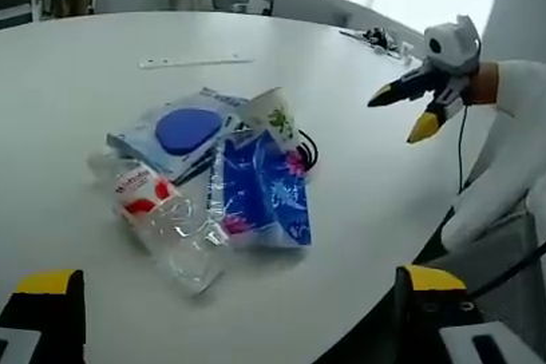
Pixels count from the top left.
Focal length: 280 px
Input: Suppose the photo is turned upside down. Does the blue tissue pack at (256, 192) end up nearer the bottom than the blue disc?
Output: no
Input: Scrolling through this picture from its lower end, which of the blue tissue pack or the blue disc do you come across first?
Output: the blue tissue pack
